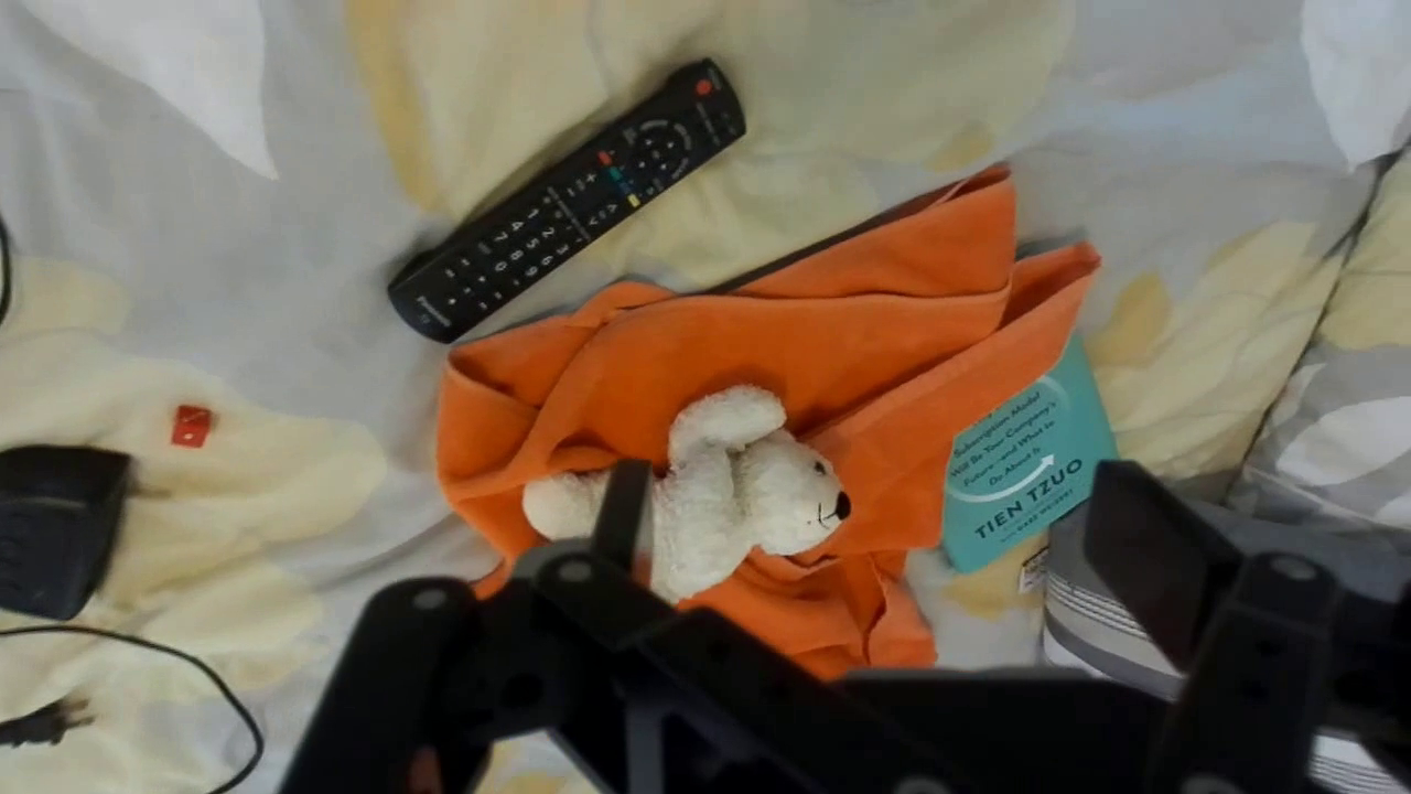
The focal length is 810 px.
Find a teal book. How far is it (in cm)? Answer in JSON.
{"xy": [1031, 463], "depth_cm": 63.0}
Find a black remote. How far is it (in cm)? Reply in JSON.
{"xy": [569, 204], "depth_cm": 44.0}
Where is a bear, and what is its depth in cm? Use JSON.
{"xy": [706, 503], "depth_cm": 45.5}
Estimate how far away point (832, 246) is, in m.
0.500
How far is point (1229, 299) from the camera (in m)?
0.642
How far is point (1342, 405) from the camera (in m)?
0.685
